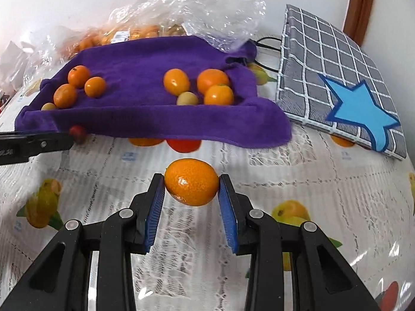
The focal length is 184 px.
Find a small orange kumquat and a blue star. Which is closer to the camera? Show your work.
Small orange kumquat: at (191, 181), depth ≈ 10.0 cm
Blue star: at (340, 87), depth ≈ 20.8 cm
Compare the depths: 10.0 < 20.8
Answer: small orange kumquat
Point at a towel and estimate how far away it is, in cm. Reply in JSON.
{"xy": [158, 114], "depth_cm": 17.5}
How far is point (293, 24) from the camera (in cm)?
26.2
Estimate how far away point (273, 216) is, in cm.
13.1
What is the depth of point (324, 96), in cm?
19.6
